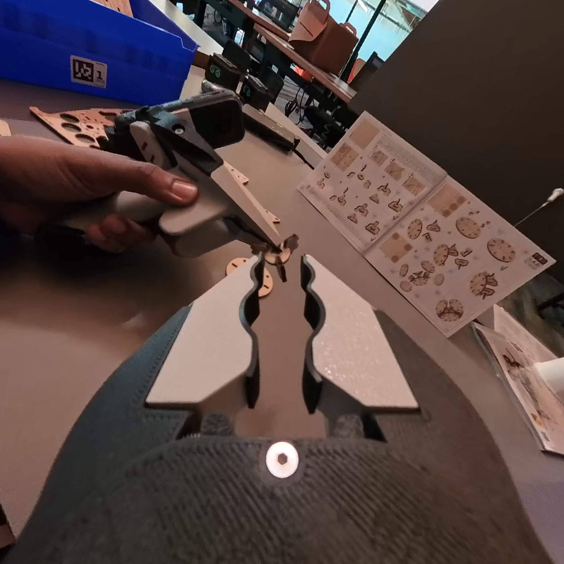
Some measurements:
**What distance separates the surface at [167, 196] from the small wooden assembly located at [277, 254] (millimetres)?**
about 79 mm

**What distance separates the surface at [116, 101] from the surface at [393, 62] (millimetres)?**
about 443 mm

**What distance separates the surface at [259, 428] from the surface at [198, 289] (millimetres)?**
about 127 mm

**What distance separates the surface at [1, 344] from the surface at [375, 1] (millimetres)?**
about 6774 mm

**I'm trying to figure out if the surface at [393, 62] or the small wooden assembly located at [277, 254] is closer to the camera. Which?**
the small wooden assembly located at [277, 254]

